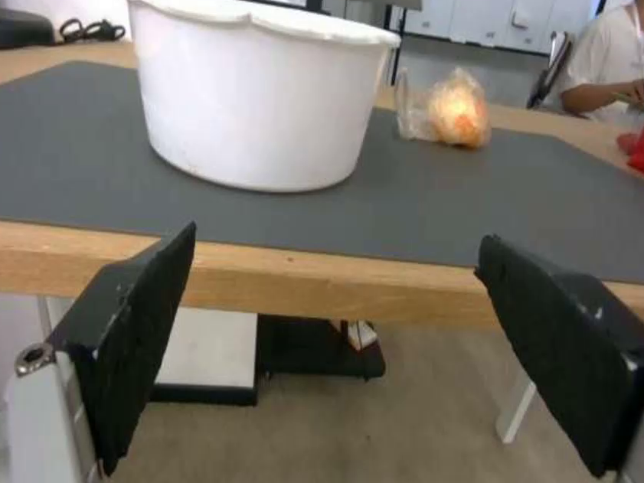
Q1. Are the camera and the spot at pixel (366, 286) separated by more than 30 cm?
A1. no

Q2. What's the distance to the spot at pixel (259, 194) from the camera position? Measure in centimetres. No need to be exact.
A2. 30 cm

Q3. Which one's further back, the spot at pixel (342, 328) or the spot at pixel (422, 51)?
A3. the spot at pixel (422, 51)

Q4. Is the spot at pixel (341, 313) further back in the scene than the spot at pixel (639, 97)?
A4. no

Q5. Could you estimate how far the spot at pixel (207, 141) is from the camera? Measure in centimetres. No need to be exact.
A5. 27 cm

